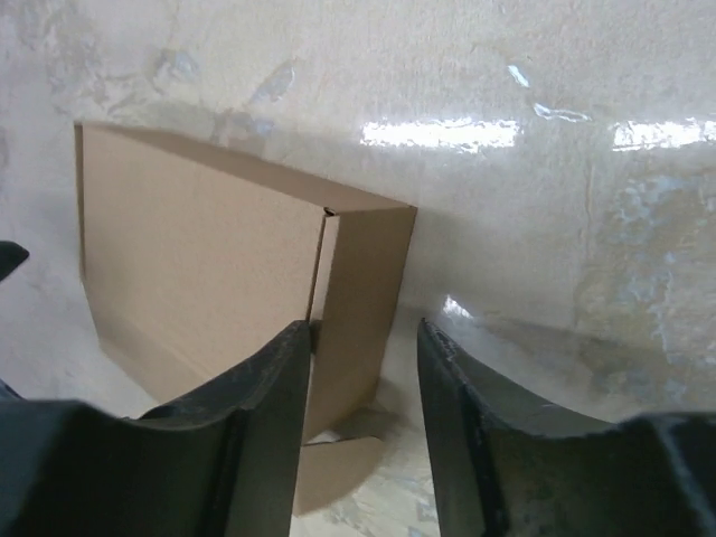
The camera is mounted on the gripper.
Of the spot at pixel 537,245 and the spot at pixel 131,19, is the latter farther from the camera?
1. No 2. Yes
Answer:
2
Say how far the spot at pixel 351,64 is from the spot at pixel 162,152.
1. 0.089 m 2. 0.166 m
Answer:
1
Give me the range from the camera to the spot at pixel 162,152.
1. 0.063 m 2. 0.187 m 3. 0.109 m 4. 0.322 m
Answer:
2
Guess how far the spot at pixel 37,179 is from the lens.
1. 0.399 m 2. 0.224 m 3. 0.126 m
Answer:
1
What's the distance to the spot at pixel 351,64 from the camera position?
1. 0.111 m 2. 0.067 m 3. 0.184 m 4. 0.303 m
Answer:
3
From where this photo was taken, how far away is the spot at pixel 618,144?
1. 0.133 m 2. 0.068 m 3. 0.260 m
Answer:
1
